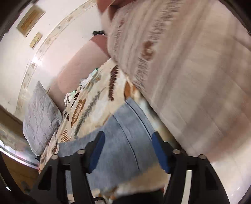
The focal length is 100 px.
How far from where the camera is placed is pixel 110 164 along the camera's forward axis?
0.686 feet

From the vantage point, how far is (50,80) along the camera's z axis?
2.467 feet

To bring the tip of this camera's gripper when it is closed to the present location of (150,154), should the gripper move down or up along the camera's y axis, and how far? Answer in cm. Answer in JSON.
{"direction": "down", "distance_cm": 5.9}

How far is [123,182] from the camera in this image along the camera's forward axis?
181 millimetres

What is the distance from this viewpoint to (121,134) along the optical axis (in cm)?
22.2

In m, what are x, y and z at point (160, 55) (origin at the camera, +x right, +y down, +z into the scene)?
(0.062, -0.099, 0.158)

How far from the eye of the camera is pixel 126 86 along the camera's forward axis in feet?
1.090

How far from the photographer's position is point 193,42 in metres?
0.092

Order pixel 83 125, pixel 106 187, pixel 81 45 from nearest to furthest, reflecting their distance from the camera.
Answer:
1. pixel 106 187
2. pixel 83 125
3. pixel 81 45

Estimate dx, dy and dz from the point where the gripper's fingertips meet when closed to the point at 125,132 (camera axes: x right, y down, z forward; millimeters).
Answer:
(-4, 21, 88)

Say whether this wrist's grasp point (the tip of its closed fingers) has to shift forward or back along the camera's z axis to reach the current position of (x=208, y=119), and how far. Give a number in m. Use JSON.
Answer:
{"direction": "back", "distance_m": 0.040}

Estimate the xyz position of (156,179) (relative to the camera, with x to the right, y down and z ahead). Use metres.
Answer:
(0.060, 0.146, 0.151)

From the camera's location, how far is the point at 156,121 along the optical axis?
20.8 cm

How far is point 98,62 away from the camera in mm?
604

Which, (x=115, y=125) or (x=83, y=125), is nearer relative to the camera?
(x=115, y=125)

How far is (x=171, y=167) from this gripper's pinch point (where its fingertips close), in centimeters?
7.6

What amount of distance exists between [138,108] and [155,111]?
0.044 m

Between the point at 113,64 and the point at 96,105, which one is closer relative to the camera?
the point at 96,105

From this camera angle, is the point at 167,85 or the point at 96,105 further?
the point at 96,105

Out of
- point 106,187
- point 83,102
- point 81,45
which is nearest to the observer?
point 106,187

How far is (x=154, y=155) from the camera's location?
0.174m

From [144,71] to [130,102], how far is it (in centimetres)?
8.4

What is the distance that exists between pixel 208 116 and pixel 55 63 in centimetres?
109.0

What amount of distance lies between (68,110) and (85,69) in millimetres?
308

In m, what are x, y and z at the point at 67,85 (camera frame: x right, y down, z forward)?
(-0.450, -0.172, 0.622)

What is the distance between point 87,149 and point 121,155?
14.3 cm
